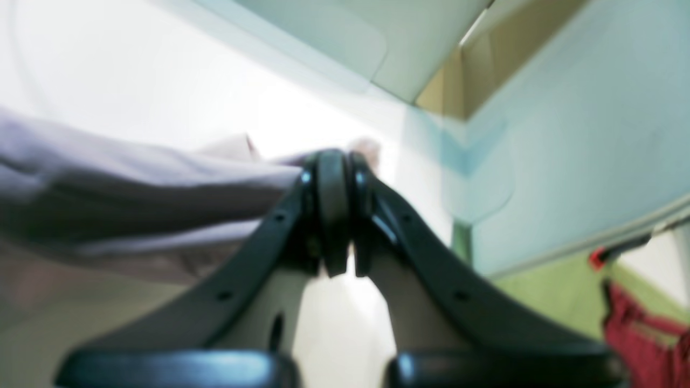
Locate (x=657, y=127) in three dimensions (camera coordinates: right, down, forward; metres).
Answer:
(0.341, -0.073, 0.317)

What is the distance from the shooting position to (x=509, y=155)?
509 mm

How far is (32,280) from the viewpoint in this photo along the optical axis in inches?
10.13

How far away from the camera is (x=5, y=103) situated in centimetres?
32.3

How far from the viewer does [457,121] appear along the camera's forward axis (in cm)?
68.7

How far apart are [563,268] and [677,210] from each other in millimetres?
367

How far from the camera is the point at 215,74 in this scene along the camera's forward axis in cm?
45.7

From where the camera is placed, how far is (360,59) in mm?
591

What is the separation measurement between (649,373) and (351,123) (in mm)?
756

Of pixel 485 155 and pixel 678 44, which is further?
pixel 485 155

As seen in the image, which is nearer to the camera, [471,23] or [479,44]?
[471,23]

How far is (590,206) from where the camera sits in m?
0.352

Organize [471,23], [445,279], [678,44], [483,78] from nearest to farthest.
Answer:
[445,279], [678,44], [471,23], [483,78]

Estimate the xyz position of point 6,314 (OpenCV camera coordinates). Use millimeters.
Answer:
(-288, 102, 244)

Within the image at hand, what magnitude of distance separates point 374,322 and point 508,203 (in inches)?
11.12

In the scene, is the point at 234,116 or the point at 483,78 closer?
the point at 234,116

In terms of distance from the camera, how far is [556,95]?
1.529 ft

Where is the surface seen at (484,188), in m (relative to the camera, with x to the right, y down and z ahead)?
(0.250, -0.010, 0.533)

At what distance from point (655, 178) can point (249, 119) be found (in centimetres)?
49.7

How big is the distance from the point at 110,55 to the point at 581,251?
65.6 centimetres

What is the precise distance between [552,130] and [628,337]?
48.4cm

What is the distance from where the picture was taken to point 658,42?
0.348m

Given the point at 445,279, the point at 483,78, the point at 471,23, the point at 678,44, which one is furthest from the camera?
the point at 483,78
